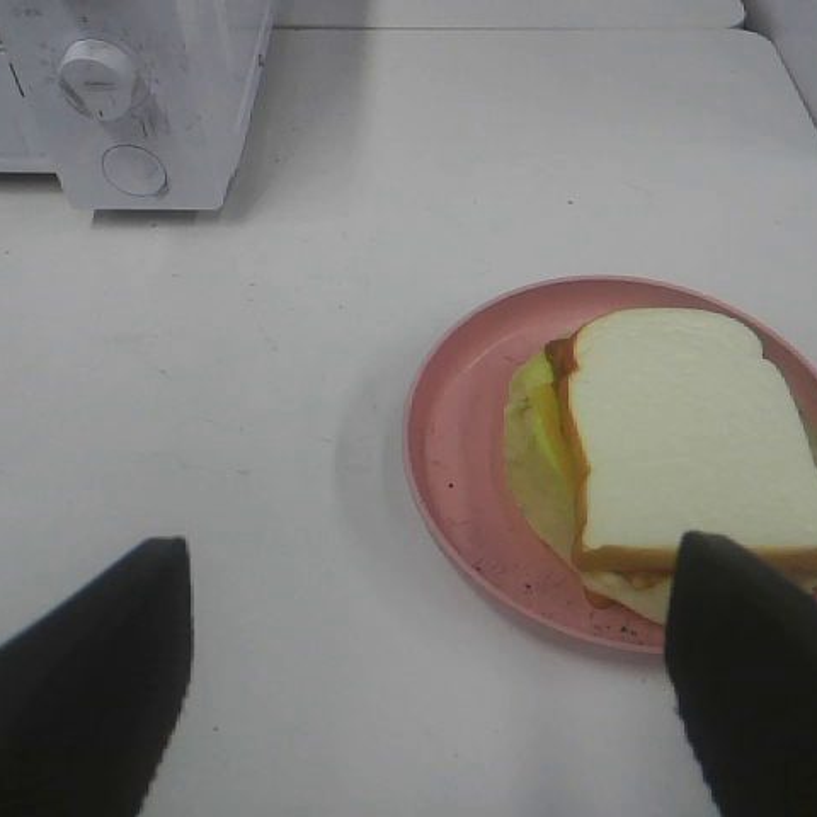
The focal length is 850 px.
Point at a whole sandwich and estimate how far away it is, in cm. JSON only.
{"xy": [656, 429], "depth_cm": 36.3}
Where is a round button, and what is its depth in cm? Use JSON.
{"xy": [133, 169], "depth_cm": 49.4}
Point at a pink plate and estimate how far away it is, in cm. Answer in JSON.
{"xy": [470, 511], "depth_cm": 39.4}
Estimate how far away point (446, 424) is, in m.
0.423
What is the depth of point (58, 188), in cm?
55.6
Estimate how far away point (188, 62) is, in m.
0.444
